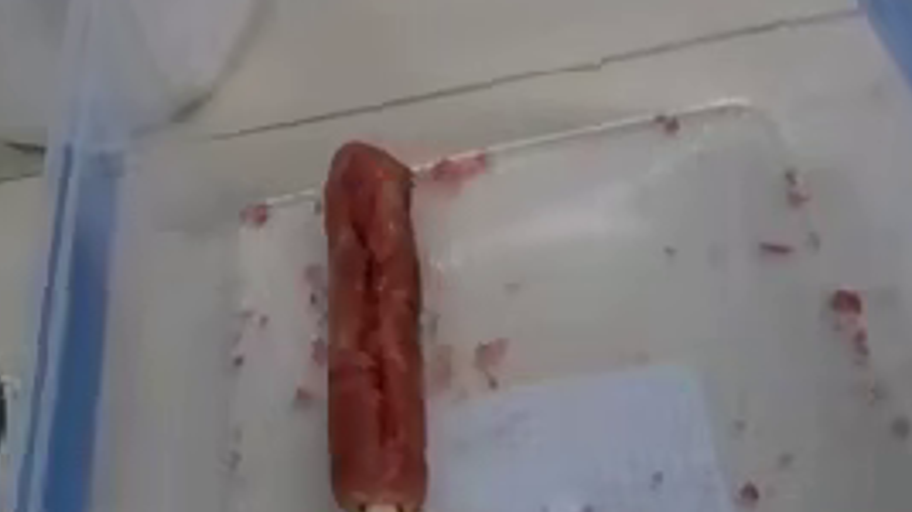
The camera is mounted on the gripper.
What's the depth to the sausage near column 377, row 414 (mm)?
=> The camera is 238 mm from the sausage near column 377, row 414.
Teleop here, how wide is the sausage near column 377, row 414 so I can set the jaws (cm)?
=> My estimate is 1.7 cm.
